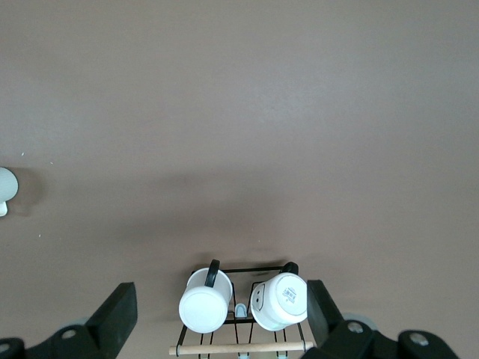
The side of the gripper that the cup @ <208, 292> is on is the left.
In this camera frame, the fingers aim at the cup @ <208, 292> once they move down.
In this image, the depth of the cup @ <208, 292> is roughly 50.2cm.
